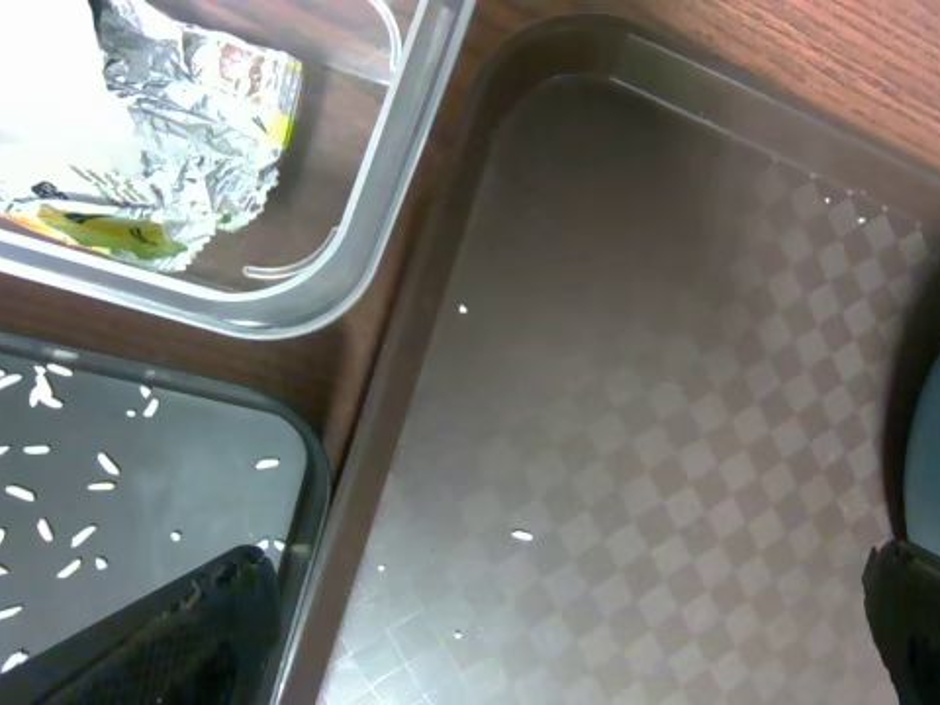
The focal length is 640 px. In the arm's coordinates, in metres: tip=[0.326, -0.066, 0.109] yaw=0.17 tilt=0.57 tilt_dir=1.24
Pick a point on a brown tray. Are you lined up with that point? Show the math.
Brown tray: at (637, 404)
Spot straight below the gripper: (457, 470)
Offset right in the picture ≈ 0.061 m
Offset up in the picture ≈ 0.021 m
Picture right, in the arm's axes = (cos(yaw), sin(yaw)) = (cos(0.17), sin(0.17)) = (0.986, 0.169)
Picture up, in the arm's axes = (-sin(yaw), cos(yaw)) = (-0.169, 0.986)
Move = offset right · picture right + offset up · picture up = 0.061 · (0.986, 0.169) + 0.021 · (-0.169, 0.986) = (0.057, 0.031) m
Target = tip + move = (0.326, -0.066) + (0.057, 0.031) = (0.383, -0.035) m
Distance to move = √(0.057² + 0.031²) = 0.065 m
Lined up (within 0.02 m)? 0.065 ≥ 0.02, so no
